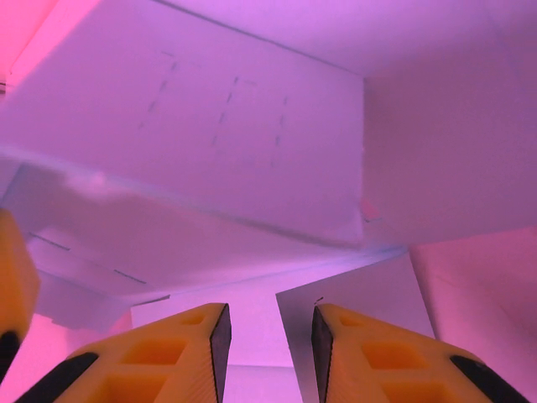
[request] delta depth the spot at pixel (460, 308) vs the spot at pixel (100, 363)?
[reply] 3.9 centimeters
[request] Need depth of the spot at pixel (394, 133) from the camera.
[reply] 11.3 centimeters
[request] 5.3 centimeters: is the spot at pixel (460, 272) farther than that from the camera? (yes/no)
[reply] Yes
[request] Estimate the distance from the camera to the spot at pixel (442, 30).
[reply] 10.4 centimeters
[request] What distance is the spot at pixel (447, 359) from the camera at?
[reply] 6.1 centimeters
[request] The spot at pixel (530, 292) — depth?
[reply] 8.8 centimeters
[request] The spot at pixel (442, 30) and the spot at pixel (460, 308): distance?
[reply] 8.7 centimeters
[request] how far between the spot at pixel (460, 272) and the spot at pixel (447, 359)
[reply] 4.6 centimeters
